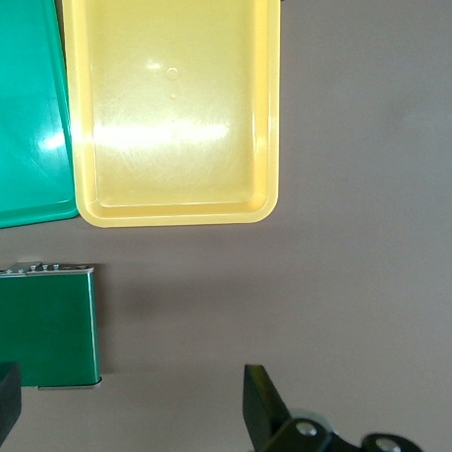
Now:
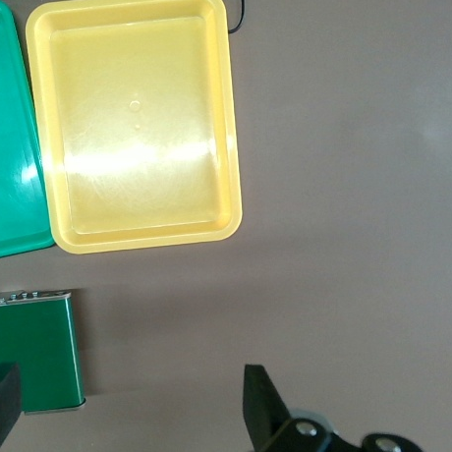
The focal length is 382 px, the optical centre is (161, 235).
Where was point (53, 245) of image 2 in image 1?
[76, 216]
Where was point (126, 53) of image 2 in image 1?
[167, 15]
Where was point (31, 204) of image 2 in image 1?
[55, 172]
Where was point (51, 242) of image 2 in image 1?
[75, 213]
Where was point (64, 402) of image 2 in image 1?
[80, 379]
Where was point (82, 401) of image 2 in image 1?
[98, 379]
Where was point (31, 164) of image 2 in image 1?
[58, 128]
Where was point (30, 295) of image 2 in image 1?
[51, 267]
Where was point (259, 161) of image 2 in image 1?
[300, 142]
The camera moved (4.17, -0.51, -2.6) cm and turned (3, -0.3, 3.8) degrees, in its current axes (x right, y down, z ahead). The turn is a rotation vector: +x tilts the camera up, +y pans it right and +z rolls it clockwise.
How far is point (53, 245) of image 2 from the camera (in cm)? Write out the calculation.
In image 1: (76, 216)
Lens distortion: small
Corrected for the turn = (76, 216) rotated by (-3, 0.3, -3.8) degrees = (78, 242)
Disparity in x = 78 - 53 = 25 px
Pixels from centre = 78 - 161 = -83 px
Depth = (focal length * move right - pixels from centre * move ahead) / disparity = (382 * 4.17 - (-83) * (-2.6)) / 25 = (1592.94 - 215.8) / 25 = 1377.14 / 25 = 55.1 cm
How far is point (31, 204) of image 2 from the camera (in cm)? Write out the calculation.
In image 1: (55, 172)
Lens distortion: small
Corrected for the turn = (55, 172) rotated by (-3, 0.3, -3.8) degrees = (55, 199)
Disparity in x = 55 - 31 = 24 px
Pixels from centre = 55 - 161 = -106 px
Depth = (focal length * move right - pixels from centre * move ahead) / disparity = (382 * 4.17 - (-106) * (-2.6)) / 24 = (1592.94 - 275.6) / 24 = 1317.34 / 24 = 54.9 cm
